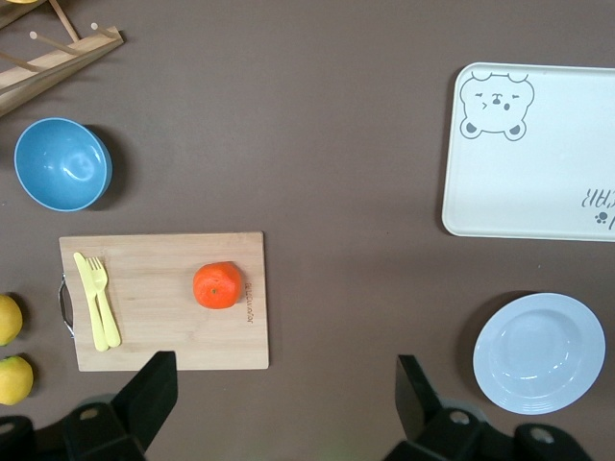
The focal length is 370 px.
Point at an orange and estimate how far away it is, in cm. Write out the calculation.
Location: (216, 283)
Opposite edges: (193, 285), (241, 285)
Size in pixels = 241 - 193 = 48 px
True size ≈ 7.1 cm
Depth = focal length · true size / size in pixels = 370 · 7.1 / 48 = 54.7 cm
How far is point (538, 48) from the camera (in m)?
0.560
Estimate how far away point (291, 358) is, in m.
0.651
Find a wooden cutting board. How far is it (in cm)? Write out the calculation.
Location: (150, 268)
Opposite edges: (72, 304), (265, 300)
Size in pixels = √((265 - 72)² + (304 - 300)²) = 193 px
True size ≈ 32.5 cm
Depth = focal length · true size / size in pixels = 370 · 32.5 / 193 = 62.3 cm
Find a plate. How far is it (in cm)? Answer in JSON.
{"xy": [539, 351], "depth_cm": 64.5}
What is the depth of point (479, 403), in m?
0.671
